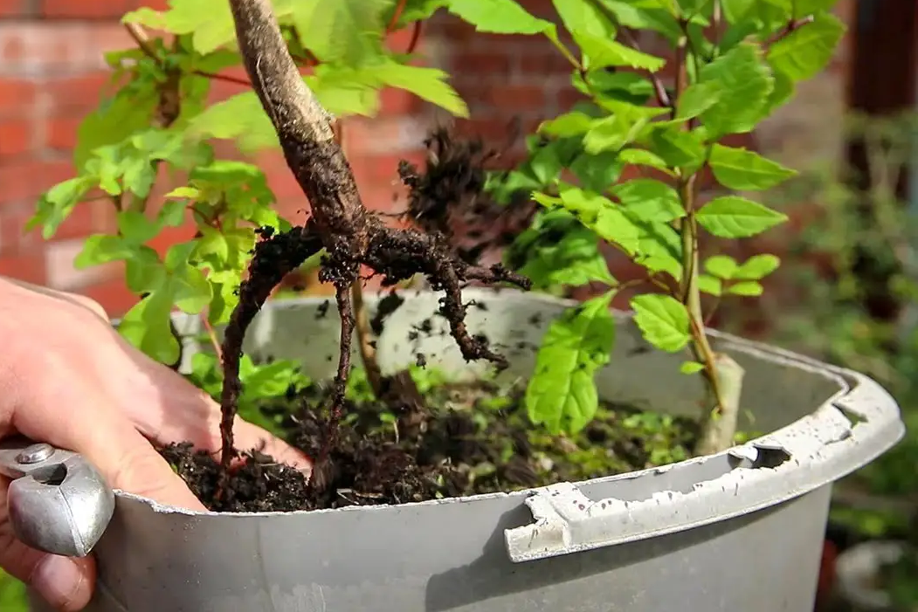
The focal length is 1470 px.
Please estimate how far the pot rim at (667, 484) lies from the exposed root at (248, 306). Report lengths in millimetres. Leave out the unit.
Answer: 208
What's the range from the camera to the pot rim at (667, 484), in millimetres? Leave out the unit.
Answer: 638
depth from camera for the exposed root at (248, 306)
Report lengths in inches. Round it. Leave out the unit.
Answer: 27
